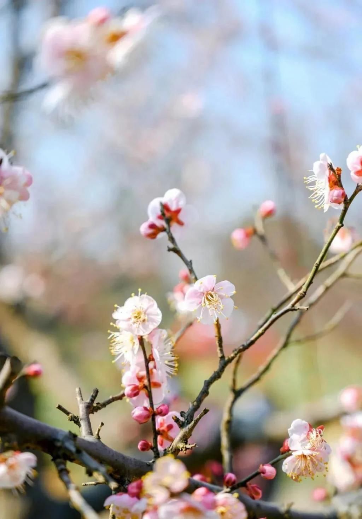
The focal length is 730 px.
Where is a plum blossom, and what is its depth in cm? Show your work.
Position in the image: (306, 451)
Edge pixels: (300, 480), (307, 422)
Size in pixels = √((307 - 300)² + (480 - 422)²) = 58 px
Real size ≈ 2.9 cm
Depth = focal length × real size / size in pixels = 730 × 2.9 / 58 = 36.5 cm
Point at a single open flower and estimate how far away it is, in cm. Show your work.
Position in the image: (210, 299)
Edge pixels: (185, 300), (231, 298)
Size in pixels = √((231 - 185)² + (300 - 298)²) = 46 px
Real size ≈ 2.3 cm
Depth = focal length × real size / size in pixels = 730 × 2.3 / 46 = 36.5 cm
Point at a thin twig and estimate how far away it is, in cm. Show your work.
Position in the image: (150, 400)
Edge pixels: (141, 336), (157, 456)
Size in pixels = √((157 - 141)² + (456 - 336)²) = 121 px
Real size ≈ 5.6 cm
Depth = focal length × real size / size in pixels = 730 × 5.6 / 121 = 33.8 cm
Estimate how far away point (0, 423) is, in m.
0.295
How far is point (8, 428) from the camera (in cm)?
29.7
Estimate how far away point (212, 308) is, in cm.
35.9
